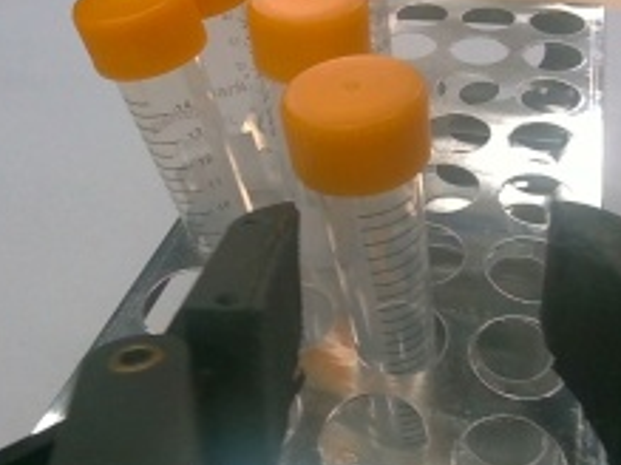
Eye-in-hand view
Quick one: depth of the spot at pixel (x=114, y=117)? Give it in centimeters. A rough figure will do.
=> 33
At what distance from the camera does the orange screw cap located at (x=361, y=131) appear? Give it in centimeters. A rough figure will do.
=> 8
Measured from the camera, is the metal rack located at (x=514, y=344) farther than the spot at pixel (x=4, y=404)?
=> Nope
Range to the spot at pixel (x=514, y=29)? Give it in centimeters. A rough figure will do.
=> 21
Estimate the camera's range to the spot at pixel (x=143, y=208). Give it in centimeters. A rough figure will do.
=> 28
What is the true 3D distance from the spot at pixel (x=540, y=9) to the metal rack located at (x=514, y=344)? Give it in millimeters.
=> 148
